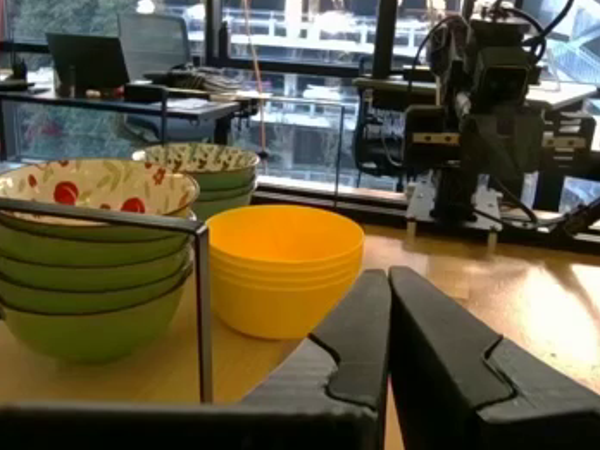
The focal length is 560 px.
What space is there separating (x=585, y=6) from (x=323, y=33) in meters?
1.360

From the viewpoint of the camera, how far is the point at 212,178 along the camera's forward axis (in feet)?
1.675

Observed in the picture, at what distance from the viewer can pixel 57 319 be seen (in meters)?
0.317

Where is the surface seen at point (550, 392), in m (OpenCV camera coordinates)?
(0.027, 0.018, 0.060)

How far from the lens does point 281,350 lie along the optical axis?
15.66 inches

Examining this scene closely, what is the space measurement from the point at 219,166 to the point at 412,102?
2.540 feet

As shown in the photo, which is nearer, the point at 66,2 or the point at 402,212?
the point at 402,212

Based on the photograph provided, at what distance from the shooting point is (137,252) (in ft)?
1.021

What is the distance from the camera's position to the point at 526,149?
522mm

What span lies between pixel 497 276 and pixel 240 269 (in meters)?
0.366

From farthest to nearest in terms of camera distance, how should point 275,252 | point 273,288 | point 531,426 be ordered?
point 275,252 > point 273,288 > point 531,426

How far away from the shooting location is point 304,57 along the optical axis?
313.3 centimetres

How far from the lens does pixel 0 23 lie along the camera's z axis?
3559mm

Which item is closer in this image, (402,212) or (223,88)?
(402,212)

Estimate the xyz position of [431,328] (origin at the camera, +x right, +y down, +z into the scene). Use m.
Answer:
(0.018, 0.014, 0.078)

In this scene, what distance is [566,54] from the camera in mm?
2751

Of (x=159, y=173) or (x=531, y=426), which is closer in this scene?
(x=531, y=426)

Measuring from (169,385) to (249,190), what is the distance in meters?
0.237

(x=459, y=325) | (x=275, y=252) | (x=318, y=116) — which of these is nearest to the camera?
(x=459, y=325)

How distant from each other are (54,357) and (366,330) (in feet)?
1.150

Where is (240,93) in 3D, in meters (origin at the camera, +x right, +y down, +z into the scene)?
(-0.246, -0.549, 2.326)

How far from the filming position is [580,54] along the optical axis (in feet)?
8.978

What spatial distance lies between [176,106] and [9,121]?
2.062 m
